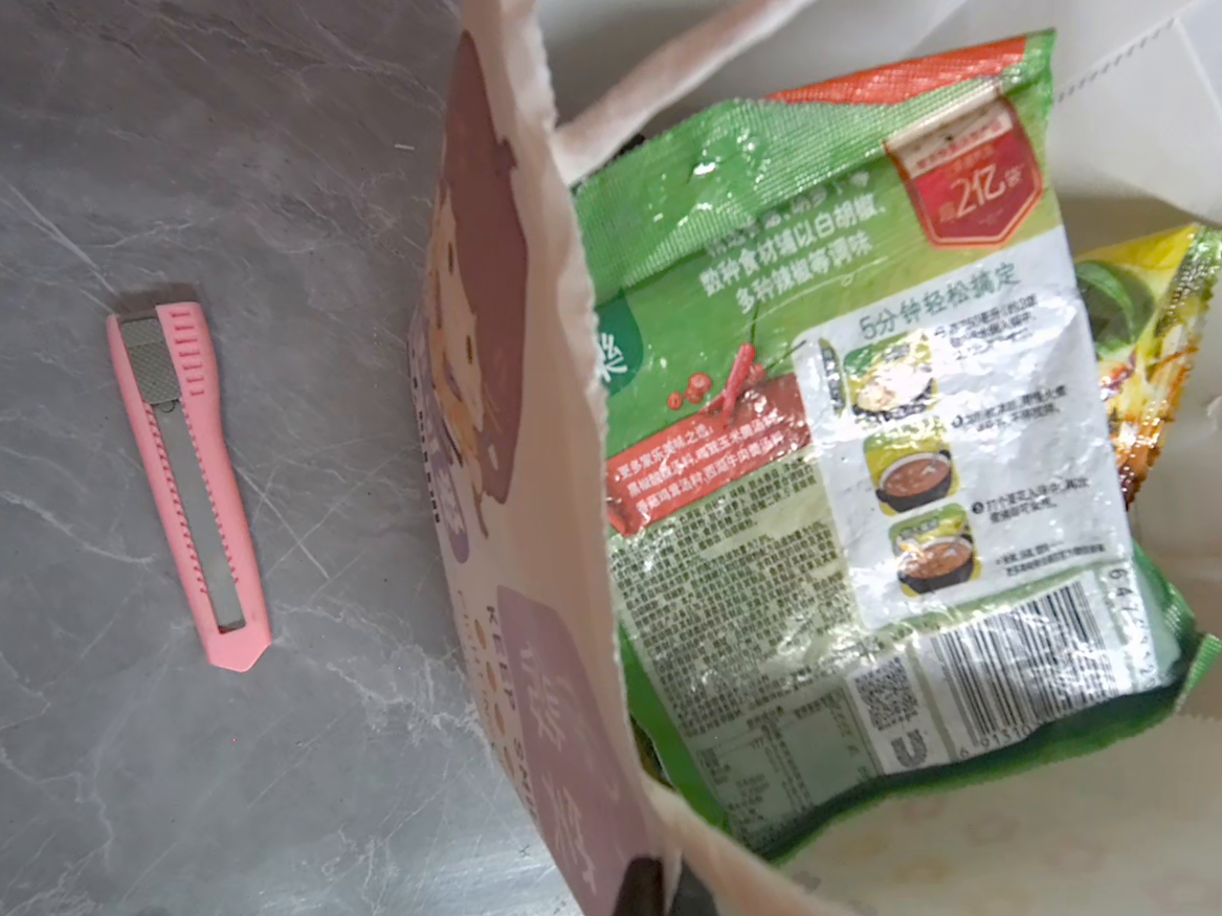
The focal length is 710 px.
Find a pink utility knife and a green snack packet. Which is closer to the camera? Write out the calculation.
Pink utility knife: pixel (163, 356), depth: about 28.5 cm
Green snack packet: pixel (896, 608), depth: about 14.9 cm
Depths: 14.9 < 28.5
Closer to the camera: green snack packet
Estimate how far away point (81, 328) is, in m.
0.286
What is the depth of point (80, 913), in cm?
27.6
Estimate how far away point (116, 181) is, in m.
0.293
